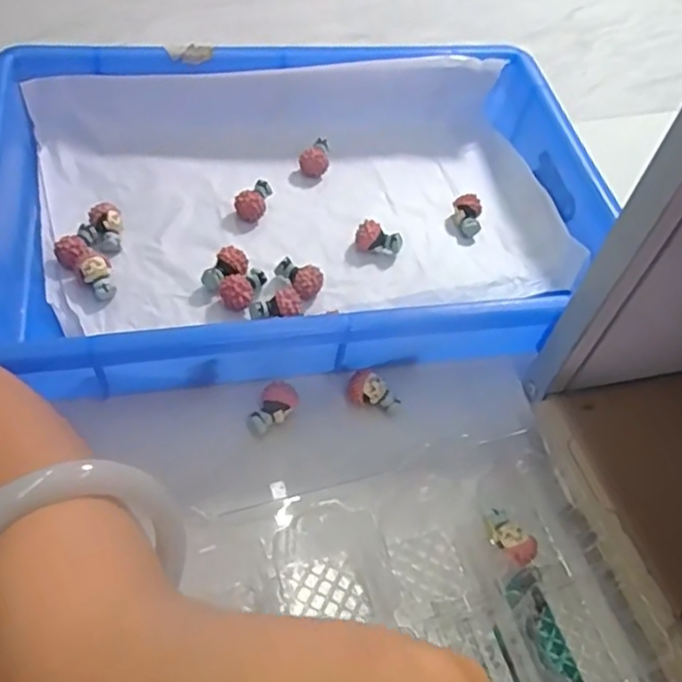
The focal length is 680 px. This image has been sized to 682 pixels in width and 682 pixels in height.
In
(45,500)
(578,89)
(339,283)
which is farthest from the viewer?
(578,89)

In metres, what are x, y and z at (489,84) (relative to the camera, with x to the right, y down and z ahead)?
(0.110, -0.190, 0.505)

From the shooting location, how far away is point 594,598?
0.316 meters

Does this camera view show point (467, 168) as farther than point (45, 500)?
Yes

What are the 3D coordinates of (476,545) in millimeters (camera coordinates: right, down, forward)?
(66, 100, 332)

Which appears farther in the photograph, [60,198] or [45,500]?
[60,198]

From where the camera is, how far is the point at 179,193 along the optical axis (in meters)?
0.447

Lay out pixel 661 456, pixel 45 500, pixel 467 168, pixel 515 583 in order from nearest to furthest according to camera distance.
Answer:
pixel 45 500 < pixel 515 583 < pixel 661 456 < pixel 467 168

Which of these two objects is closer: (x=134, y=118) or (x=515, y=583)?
(x=515, y=583)

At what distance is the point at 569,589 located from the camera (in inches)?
12.57

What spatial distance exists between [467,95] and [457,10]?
0.698ft

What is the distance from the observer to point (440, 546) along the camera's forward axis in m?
0.337

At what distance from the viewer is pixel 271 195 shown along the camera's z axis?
45.7 cm

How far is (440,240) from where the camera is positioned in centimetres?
45.9

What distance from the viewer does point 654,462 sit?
0.360m

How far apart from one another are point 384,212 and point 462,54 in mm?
134

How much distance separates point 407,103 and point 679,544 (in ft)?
1.119

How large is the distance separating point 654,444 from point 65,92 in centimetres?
41.5

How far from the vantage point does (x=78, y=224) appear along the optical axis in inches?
16.17

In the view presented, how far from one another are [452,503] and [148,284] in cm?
21.4

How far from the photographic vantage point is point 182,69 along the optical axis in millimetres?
451

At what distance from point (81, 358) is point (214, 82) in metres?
0.234

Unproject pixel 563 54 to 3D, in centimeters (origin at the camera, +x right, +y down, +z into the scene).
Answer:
(20.4, -26.3, 62.3)
